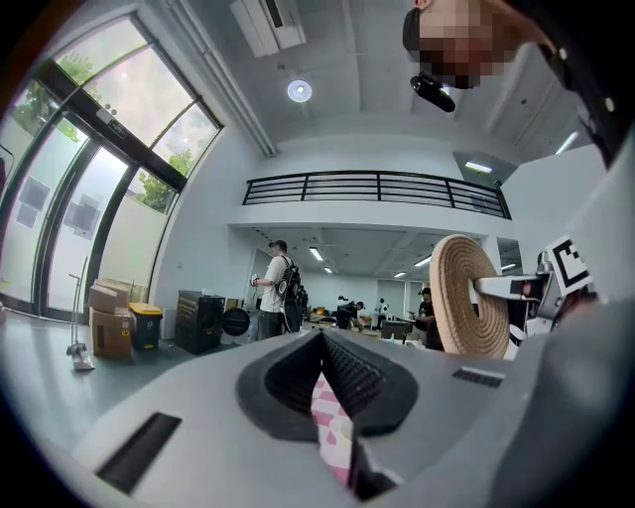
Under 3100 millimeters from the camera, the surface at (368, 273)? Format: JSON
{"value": false}
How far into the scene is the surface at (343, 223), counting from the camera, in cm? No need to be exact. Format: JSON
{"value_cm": 250}
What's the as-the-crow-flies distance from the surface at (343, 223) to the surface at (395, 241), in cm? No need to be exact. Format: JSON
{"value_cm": 173}
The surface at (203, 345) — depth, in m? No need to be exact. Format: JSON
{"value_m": 1.71}
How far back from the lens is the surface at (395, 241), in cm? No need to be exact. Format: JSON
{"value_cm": 342}
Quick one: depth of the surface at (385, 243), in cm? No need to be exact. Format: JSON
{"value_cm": 364}
